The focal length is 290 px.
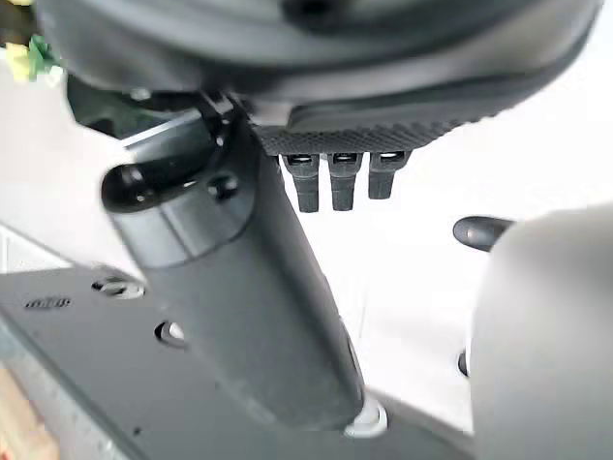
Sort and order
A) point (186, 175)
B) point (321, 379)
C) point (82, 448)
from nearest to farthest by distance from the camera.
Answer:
point (186, 175)
point (321, 379)
point (82, 448)

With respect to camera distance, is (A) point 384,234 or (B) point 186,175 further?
(A) point 384,234

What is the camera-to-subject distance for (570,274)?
0.085 metres

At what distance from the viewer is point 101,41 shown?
0.140 feet

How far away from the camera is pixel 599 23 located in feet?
1.042

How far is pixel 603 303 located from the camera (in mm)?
78

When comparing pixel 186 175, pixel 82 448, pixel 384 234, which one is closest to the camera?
pixel 186 175

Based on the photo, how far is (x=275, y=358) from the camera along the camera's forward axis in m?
0.076

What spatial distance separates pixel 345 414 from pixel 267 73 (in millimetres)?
100

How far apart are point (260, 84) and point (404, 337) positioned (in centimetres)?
60.7

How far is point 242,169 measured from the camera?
2.41 inches

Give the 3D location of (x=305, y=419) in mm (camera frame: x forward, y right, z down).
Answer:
(89, 0, 59)

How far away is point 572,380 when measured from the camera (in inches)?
3.70

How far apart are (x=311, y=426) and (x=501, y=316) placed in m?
0.070

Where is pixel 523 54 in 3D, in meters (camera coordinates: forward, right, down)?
(0.051, 0.038, -0.031)

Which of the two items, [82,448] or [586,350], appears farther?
[82,448]

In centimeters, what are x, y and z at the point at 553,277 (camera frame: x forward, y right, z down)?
(8.7, 7.4, 1.4)

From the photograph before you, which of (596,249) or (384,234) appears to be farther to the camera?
(384,234)

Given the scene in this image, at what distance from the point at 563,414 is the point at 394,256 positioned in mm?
525

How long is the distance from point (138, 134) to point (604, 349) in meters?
0.121

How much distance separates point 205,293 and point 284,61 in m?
0.047

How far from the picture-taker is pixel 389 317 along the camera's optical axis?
0.588 m

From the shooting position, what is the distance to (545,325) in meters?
0.083
